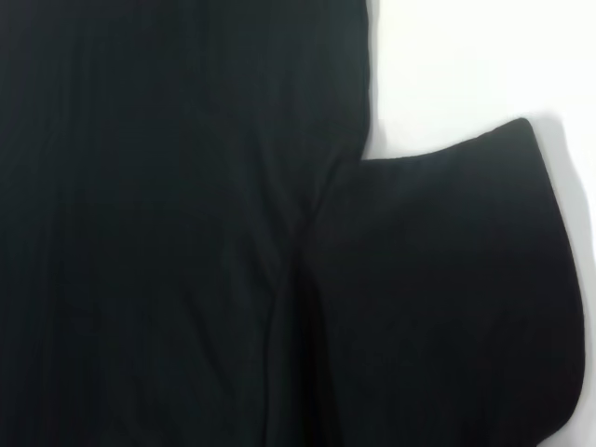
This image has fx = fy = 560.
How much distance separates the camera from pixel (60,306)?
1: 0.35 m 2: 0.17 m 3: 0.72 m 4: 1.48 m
1
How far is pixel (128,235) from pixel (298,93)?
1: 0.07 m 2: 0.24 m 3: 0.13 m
3
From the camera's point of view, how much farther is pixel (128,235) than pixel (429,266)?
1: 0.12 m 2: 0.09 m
2
